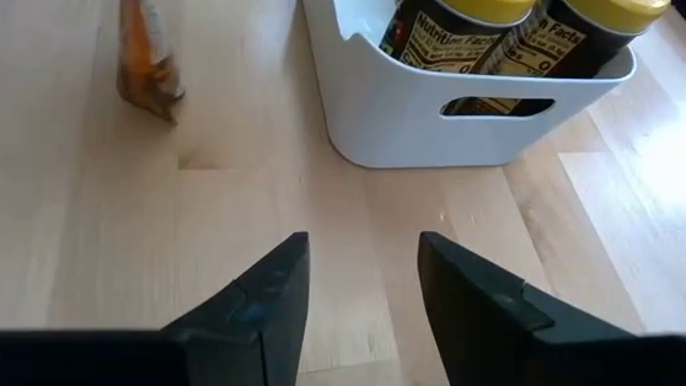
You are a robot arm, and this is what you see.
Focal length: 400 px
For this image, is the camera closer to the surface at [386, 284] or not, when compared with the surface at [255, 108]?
yep
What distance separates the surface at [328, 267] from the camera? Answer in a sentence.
From the lens, the surface at [328, 267] is about 190 millimeters away.
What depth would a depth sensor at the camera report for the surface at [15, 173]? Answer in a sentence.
The surface at [15, 173] appears at a camera distance of 176 millimeters.
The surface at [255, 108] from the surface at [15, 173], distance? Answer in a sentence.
The real-world distance between the surface at [255, 108] and the surface at [15, 173] is approximately 118 millimeters.
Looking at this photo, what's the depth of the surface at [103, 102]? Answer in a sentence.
By my estimate, the surface at [103, 102] is 205 millimeters from the camera.
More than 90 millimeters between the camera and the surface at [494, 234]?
yep
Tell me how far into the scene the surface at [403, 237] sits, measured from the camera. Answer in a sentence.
The distance from the camera to the surface at [403, 237] is 208 millimeters.
